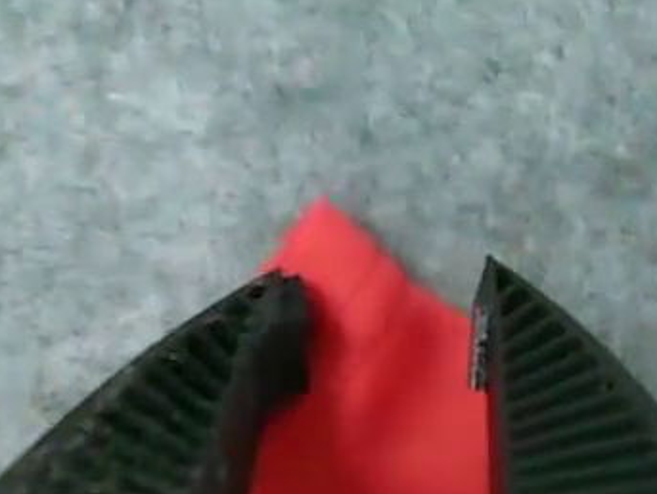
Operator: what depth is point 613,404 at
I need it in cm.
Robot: 10.2 cm
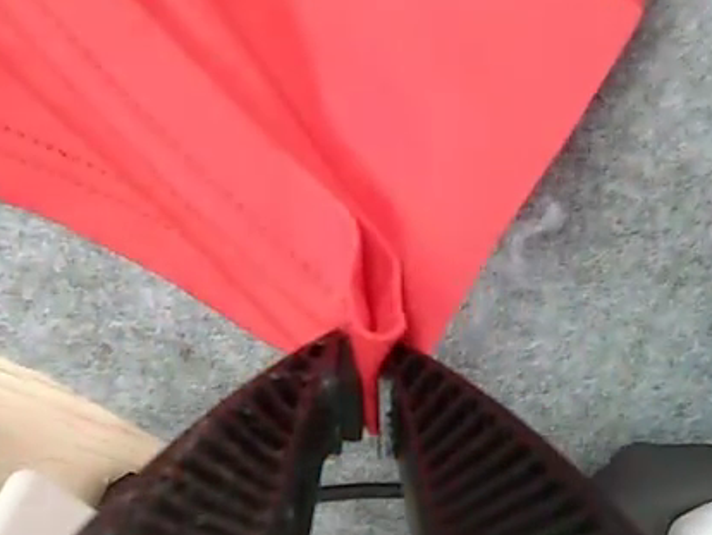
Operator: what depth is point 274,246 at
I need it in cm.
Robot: 16.4 cm
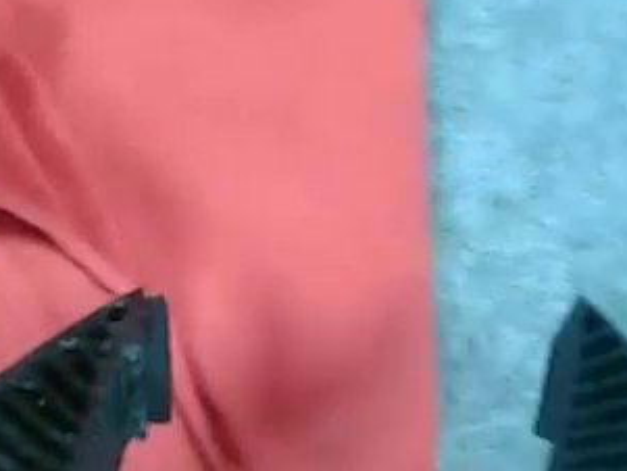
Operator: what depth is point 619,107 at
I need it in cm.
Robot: 16.9 cm
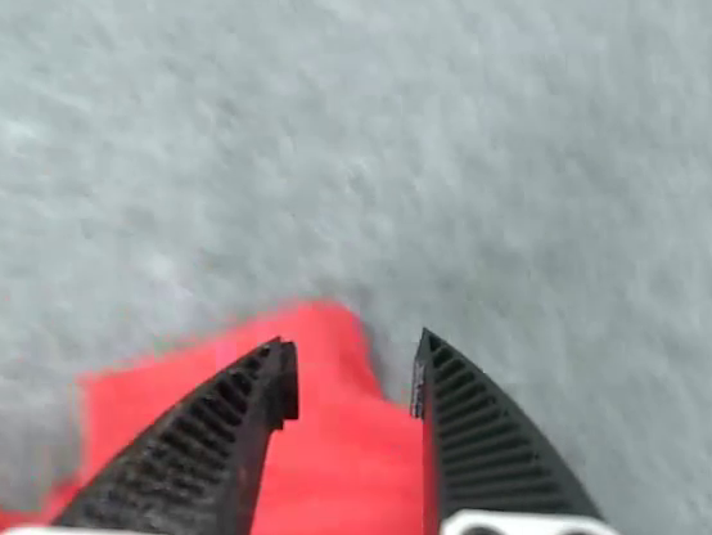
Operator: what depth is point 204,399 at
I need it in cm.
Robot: 10.5 cm
